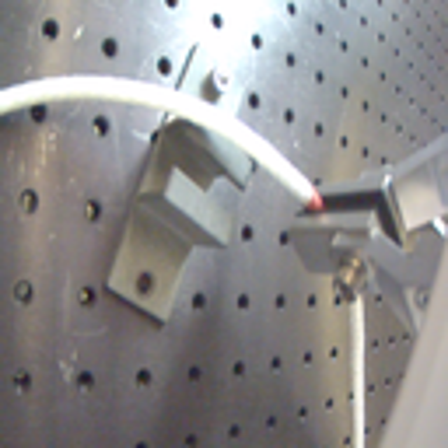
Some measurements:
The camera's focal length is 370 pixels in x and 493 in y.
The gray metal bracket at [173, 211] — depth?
0.121 m
